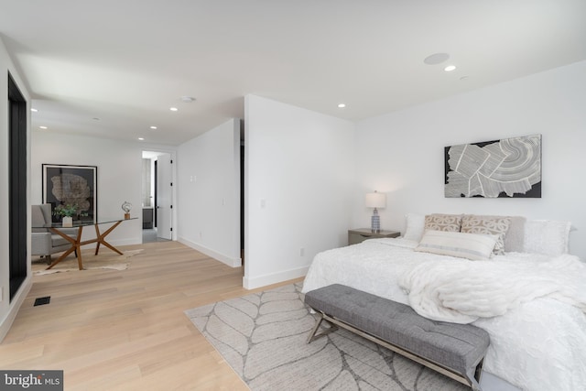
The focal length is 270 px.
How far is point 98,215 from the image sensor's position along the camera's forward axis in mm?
6090

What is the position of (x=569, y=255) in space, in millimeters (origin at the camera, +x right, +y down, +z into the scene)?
(2572, 553, 2551)

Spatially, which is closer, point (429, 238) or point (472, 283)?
point (472, 283)

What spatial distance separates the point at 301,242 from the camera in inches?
163

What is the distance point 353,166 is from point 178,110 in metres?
3.00

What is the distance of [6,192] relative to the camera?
243cm

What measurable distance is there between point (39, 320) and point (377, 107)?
4696mm

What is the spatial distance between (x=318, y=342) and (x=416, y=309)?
86 cm

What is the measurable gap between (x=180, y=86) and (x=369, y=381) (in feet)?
11.1

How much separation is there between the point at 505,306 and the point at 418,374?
740 millimetres

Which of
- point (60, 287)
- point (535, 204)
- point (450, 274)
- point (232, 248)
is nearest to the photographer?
point (450, 274)

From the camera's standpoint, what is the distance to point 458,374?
1.58m

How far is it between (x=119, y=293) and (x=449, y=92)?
189 inches

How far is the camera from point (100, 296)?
3.31 metres

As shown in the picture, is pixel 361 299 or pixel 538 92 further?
pixel 538 92

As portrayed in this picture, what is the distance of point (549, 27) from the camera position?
2.08 meters

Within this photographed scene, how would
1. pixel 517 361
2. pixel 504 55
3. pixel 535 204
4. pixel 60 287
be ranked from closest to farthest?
pixel 517 361 → pixel 504 55 → pixel 535 204 → pixel 60 287

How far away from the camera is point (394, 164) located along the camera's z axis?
4.29 meters

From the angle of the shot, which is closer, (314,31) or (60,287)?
(314,31)

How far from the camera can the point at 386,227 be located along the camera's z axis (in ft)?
14.3

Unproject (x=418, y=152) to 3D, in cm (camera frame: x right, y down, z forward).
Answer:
(183, -62, 399)

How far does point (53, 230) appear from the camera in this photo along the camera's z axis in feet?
15.0

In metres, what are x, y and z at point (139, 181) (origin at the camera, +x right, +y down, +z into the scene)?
(-3.67, -0.33, 6.57)
